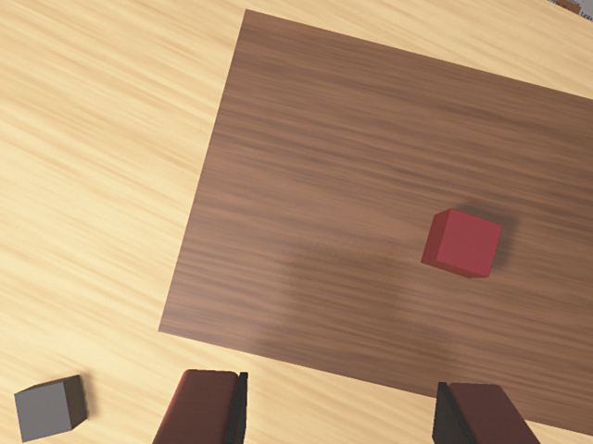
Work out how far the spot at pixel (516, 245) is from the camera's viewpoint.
37.4 centimeters

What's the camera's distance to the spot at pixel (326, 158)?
37.3 centimeters

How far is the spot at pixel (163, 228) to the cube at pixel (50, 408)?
12.7 centimeters

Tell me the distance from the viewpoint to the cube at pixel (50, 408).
31.6 centimeters

